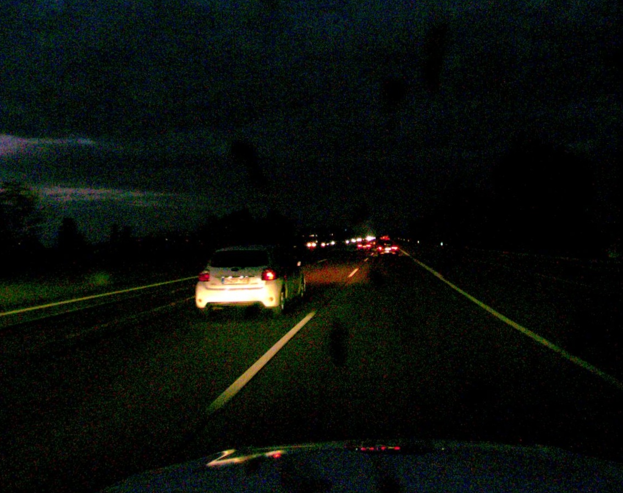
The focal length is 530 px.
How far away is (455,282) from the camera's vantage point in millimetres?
18158

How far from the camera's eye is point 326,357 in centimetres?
702

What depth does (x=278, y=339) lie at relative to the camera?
8516mm

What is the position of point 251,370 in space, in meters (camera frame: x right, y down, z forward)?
(-0.67, 1.44, 6.47)

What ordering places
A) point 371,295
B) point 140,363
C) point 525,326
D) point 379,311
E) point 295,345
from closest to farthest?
point 140,363, point 295,345, point 525,326, point 379,311, point 371,295

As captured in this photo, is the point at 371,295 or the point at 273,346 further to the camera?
the point at 371,295

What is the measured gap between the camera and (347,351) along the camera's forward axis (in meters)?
7.37

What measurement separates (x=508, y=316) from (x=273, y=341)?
15.3 feet

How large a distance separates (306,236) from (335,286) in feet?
198

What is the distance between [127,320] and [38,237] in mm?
49185

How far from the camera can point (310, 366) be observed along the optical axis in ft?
21.5

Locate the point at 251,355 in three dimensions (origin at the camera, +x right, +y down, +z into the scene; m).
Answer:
(-0.76, 1.44, 7.37)

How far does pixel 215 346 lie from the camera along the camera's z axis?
8.23 meters

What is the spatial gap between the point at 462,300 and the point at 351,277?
9575 millimetres

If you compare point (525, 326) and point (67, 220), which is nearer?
point (525, 326)

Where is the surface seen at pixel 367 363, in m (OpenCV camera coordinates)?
(0.72, 1.42, 6.56)

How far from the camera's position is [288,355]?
725cm

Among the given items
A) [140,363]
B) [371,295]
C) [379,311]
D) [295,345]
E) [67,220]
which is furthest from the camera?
[67,220]

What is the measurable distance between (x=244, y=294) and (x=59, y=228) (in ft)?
183

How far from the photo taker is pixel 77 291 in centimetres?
1801

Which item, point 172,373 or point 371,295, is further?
point 371,295

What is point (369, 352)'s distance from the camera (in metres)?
7.15

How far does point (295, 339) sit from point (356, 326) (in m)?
1.50
